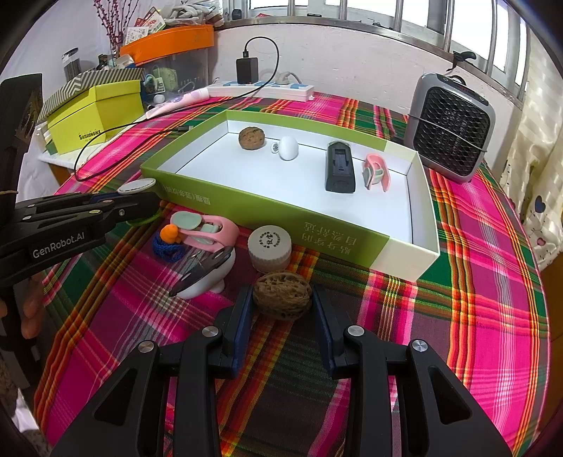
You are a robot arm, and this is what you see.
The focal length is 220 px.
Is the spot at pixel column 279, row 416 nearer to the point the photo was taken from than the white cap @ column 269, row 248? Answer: yes
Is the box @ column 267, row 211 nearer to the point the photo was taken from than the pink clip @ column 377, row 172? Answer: yes
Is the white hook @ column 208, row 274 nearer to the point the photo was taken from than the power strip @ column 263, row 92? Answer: yes
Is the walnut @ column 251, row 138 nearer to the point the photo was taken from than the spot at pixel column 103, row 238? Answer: no
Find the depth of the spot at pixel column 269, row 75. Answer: That's 49.3 cm.
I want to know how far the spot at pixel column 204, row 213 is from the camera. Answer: 16.5 cm or so.
